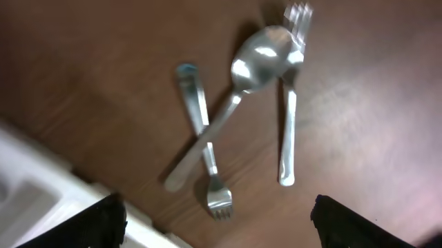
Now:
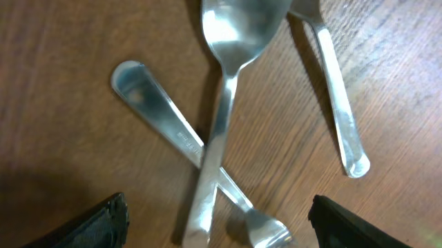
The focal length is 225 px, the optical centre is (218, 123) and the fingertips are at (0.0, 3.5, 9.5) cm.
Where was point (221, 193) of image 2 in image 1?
[202, 159]
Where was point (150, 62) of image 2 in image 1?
[200, 69]
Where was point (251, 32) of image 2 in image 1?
[257, 77]
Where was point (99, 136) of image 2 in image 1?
[153, 94]
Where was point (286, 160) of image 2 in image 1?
[247, 157]
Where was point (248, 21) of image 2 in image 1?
[257, 71]
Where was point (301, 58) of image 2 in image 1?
[277, 102]
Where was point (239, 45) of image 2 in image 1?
[248, 81]
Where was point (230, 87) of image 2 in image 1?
[234, 99]
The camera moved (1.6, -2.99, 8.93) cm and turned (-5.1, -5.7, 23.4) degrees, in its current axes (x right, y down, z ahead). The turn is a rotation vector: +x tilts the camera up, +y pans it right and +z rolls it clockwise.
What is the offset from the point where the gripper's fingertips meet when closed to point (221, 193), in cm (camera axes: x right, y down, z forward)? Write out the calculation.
In image 1: (202, 159)
Lens distortion: small
Without the rotation = (202, 159) rotated by (5.1, 5.7, -23.4) degrees = (235, 138)
Shift in y = 138 - 193 = -55 px
Pixels from centre = 138 - 123 = 15 px
Depth = (focal length * move down - pixels from centre * move ahead) / shift = (225 * (-2.99) - 15 * 8.93) / (-55) = (-672.75 - 133.95) / (-55) = -806.7 / (-55) = 14.7 cm
Right of the camera = (x - centre x) * depth / focal length = (221 - 218) * 14.7 / 225 = 0.2 cm
Down from the camera = (y - centre y) * depth / focal length = (193 - 123) * 14.7 / 225 = 4.6 cm
Offset = (right, down, depth) - fingertips = (0.2, 4.6, 14.7) - (0.0, 3.5, 9.5) = (0.2, 1.1, 5.2) cm
Between the fingers? no
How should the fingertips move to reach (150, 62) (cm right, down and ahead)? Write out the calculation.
In image 1: (200, 69)
Lens distortion: small
Without the rotation = (200, 69) rotated by (5.1, 5.7, -23.4) degrees = (197, 56)
Shift in x = 197 - 150 = 47 px
Pixels from centre = 197 - 218 = -21 px
Depth = (focal length * move right - pixels from centre * move ahead) / shift = (225 * 1.6 - (-21) * 8.93) / 47 = (360 - (-187.53)) / 47 = 547.53 / 47 = 11.6 cm
Right of the camera = (x - centre x) * depth / focal length = (150 - 218) * 11.6 / 225 = -3.5 cm
Down from the camera = (y - centre y) * depth / focal length = (62 - 123) * 11.6 / 225 = -3.1 cm
Offset = (right, down, depth) - fingertips = (-3.5, -3.1, 11.6) - (0.0, 3.5, 9.5) = (-3.5, -6.6, 2.1) cm
Between the fingers? no
